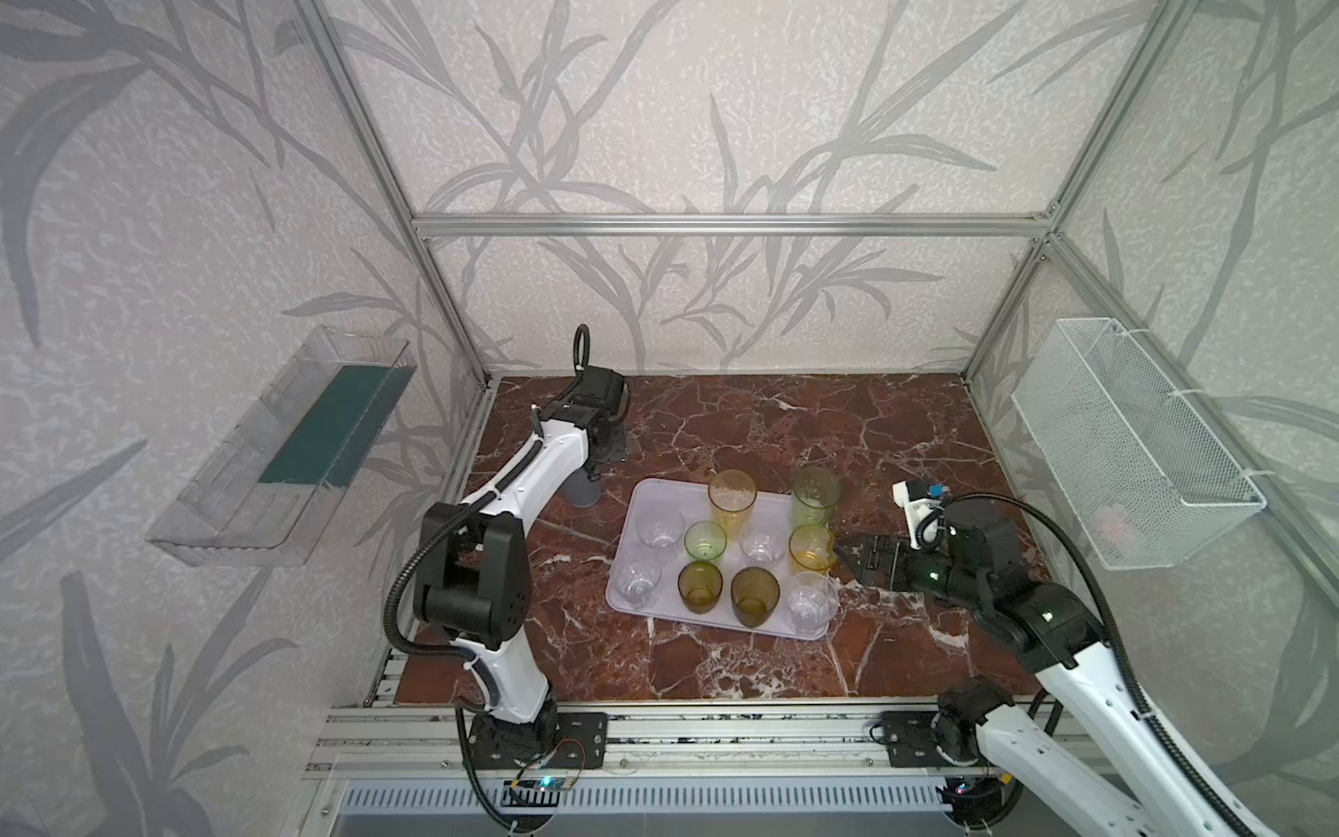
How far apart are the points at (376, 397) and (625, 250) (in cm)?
54.2
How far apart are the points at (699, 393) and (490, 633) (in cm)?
78.9
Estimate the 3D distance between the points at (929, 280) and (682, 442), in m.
0.63
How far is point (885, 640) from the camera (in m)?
0.85
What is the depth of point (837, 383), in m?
1.23
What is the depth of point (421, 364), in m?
1.04
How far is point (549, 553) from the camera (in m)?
0.95
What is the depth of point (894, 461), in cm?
108.5
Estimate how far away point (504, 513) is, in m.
0.50
